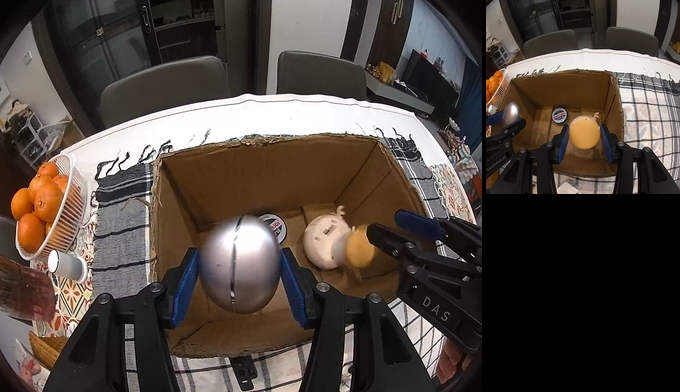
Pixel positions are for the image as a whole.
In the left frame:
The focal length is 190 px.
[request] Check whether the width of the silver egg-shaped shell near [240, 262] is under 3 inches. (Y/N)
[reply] Y
